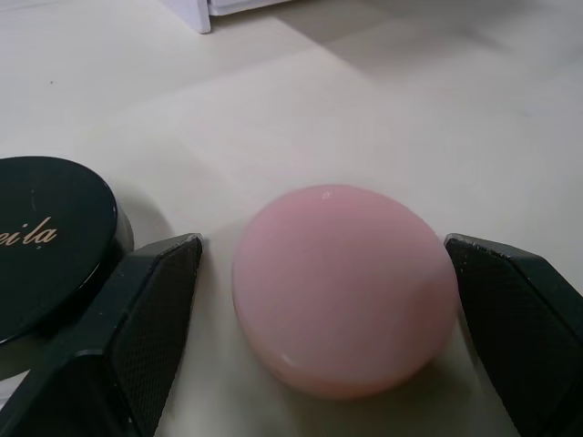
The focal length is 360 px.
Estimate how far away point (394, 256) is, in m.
0.085
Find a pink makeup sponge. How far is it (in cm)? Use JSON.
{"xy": [344, 282], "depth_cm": 7.9}
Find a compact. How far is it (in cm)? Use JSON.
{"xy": [66, 229], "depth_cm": 8.1}
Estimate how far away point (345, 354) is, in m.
0.072
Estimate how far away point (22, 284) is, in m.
0.072
